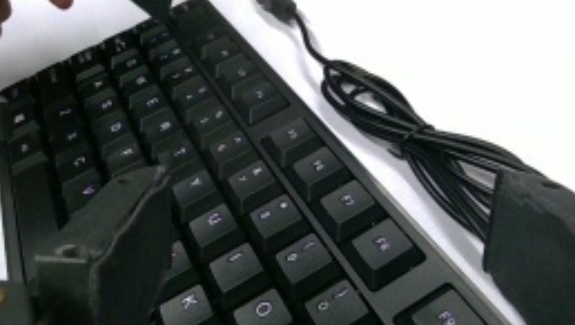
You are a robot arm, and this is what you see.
camera-to-spot at pixel column 177, row 27 distance: 0.25 meters
direct distance the spot at pixel column 366, row 314–the spot at pixel column 266, row 83: 0.11 meters
camera-to-spot at pixel column 371, row 10 distance: 0.26 meters
farther one between the spot at pixel column 177, row 130 and the spot at pixel column 148, row 268: the spot at pixel column 177, row 130
the spot at pixel column 266, row 83 z-depth: 0.20 meters
the spot at pixel column 371, row 10 → the spot at pixel column 61, row 170 length: 0.18 meters
farther object (the spot at pixel column 366, row 314 | the spot at pixel column 61, row 170): the spot at pixel column 61, row 170
the spot at pixel column 177, row 130–the spot at pixel column 148, row 268 distance: 0.12 meters
